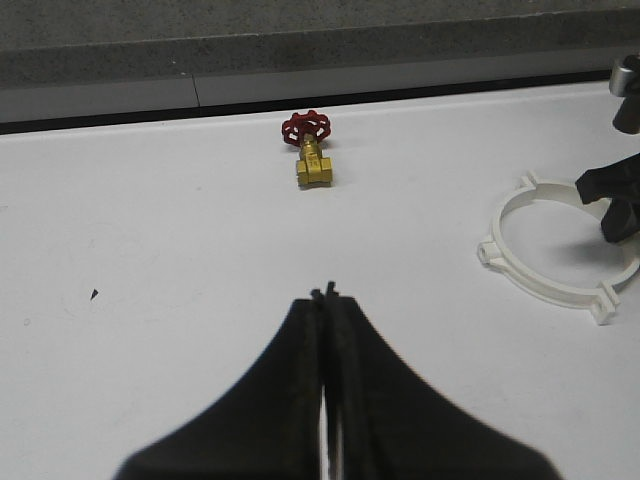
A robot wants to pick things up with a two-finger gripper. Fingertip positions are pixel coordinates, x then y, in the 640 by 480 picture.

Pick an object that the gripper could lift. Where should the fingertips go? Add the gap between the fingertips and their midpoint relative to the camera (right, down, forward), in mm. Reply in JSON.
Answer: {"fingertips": [[288, 159], [329, 152]], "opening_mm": 43, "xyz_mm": [-12, -63, 499]}

